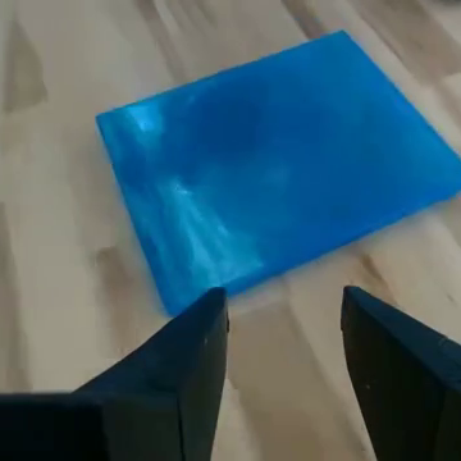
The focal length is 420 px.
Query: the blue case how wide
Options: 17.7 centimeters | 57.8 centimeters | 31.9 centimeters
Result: 17.7 centimeters
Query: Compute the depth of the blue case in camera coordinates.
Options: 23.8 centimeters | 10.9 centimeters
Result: 23.8 centimeters
